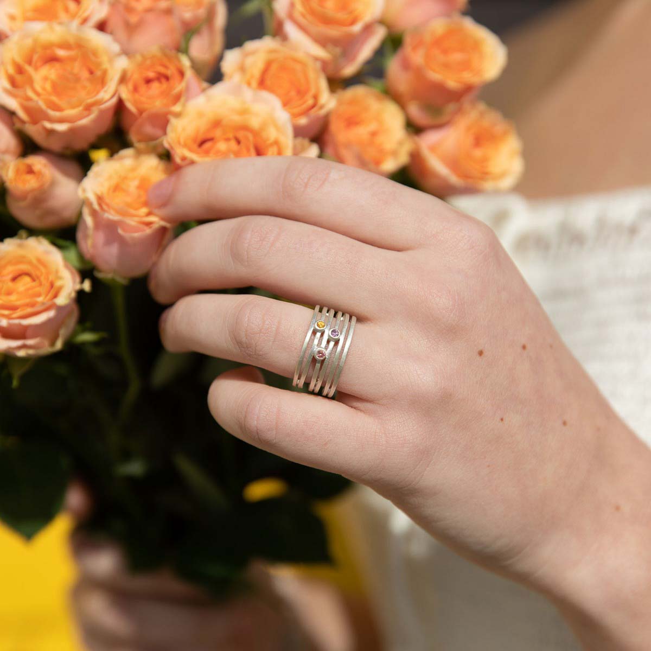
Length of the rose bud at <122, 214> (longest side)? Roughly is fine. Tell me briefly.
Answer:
It's about 33 millimeters long.
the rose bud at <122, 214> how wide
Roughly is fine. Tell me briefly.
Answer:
It's about 23 millimeters across.
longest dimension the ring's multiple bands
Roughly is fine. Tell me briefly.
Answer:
My estimate is 21 millimeters.
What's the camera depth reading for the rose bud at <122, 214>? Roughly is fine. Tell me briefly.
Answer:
245 millimeters.
